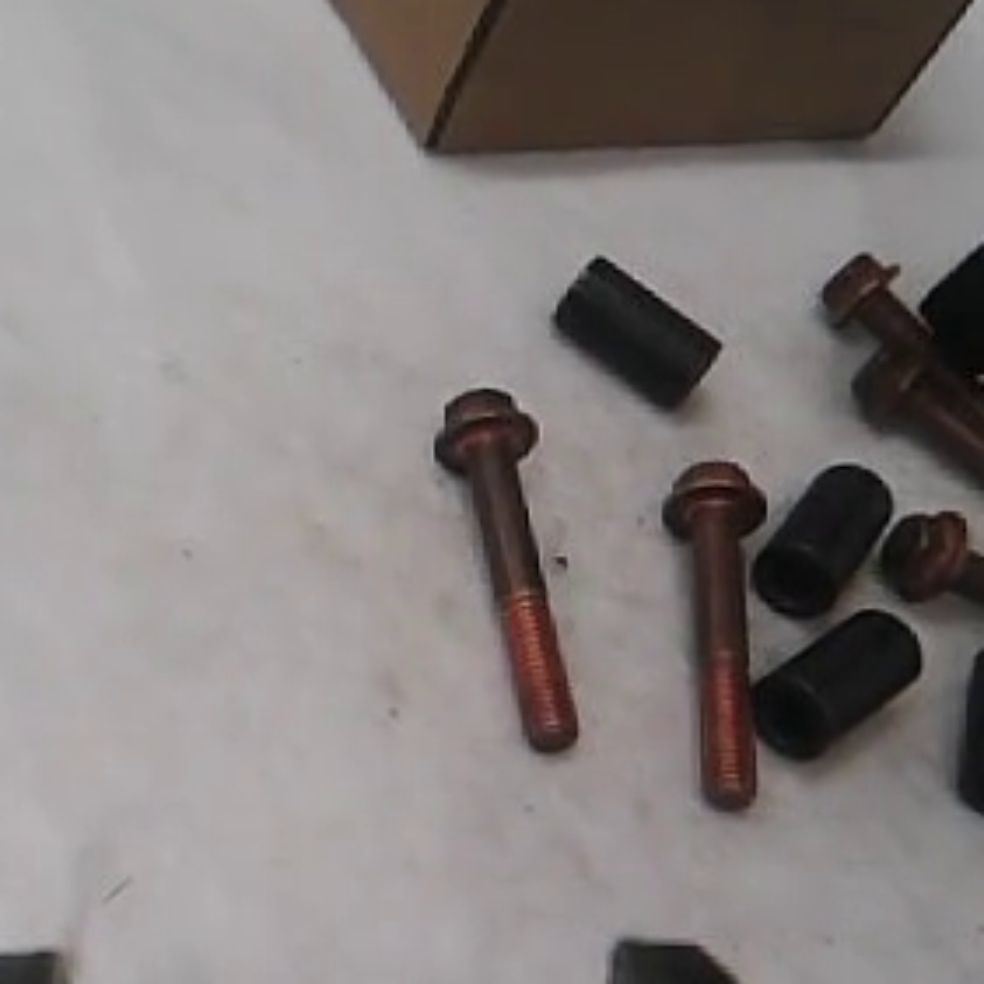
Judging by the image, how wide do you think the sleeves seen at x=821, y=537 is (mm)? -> Approx. 18 mm.
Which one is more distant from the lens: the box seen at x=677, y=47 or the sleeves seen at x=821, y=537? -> The box.
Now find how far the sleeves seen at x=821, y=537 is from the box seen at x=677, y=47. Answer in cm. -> Approx. 13.4 cm.
